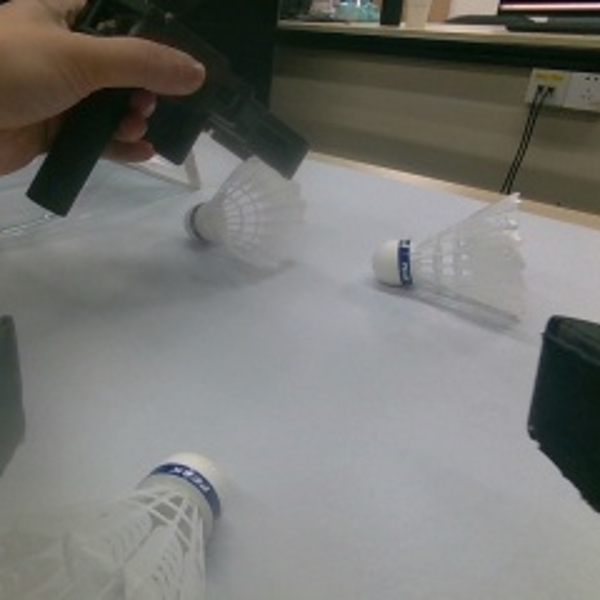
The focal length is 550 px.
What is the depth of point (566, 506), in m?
0.179
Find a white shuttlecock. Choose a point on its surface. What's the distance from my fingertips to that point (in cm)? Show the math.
Where the fingertips would meet: at (269, 331), depth ≈ 11.2 cm
White shuttlecock: at (248, 221), depth ≈ 33.9 cm
Ahead = object depth - fingertip depth = 33.9 - 11.2 = 22.7 cm
Right of the fingertips ≈ 0.5 cm
Down from the fingertips ≈ -5.5 cm
Distance = √(ahead² + right² + down²) = √(22.7² + 0.5² + (-5.5)²) = 23.4 cm
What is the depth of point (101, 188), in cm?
46.7
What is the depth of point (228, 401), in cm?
22.5
